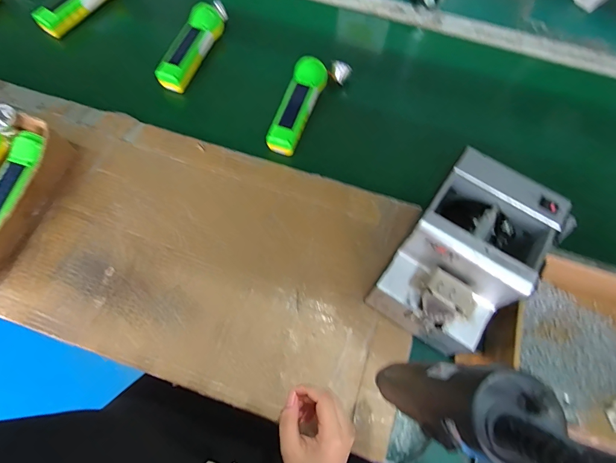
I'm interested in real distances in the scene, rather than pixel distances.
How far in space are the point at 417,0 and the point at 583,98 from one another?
0.394 metres

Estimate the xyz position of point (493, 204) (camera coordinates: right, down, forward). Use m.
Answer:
(0.203, -0.029, 0.389)

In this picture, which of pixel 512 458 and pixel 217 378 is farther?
pixel 217 378

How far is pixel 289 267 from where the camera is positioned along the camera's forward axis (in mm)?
485

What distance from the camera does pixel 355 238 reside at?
1.637 ft

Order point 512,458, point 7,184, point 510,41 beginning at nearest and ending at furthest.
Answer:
point 512,458
point 7,184
point 510,41

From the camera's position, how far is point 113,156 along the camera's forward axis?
1.775ft

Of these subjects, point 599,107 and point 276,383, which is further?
point 599,107

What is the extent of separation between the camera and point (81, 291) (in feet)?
1.513

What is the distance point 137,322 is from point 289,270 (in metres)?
0.208

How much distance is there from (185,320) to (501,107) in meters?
0.814

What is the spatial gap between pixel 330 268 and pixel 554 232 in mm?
258

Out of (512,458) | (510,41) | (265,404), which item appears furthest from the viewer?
(510,41)

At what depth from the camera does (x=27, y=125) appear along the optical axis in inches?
19.44

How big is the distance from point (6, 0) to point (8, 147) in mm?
396

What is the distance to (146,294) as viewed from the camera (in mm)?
465

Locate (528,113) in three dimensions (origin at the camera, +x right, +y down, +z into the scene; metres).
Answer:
(0.493, -0.262, 0.806)

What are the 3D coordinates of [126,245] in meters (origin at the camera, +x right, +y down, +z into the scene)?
(-0.254, 0.021, 0.488)

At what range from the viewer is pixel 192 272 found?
18.82 inches

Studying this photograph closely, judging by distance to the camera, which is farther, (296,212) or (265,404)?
(296,212)

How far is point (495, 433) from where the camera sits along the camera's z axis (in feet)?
0.433

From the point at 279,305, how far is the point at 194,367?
0.429 ft

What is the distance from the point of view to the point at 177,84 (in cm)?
60.0
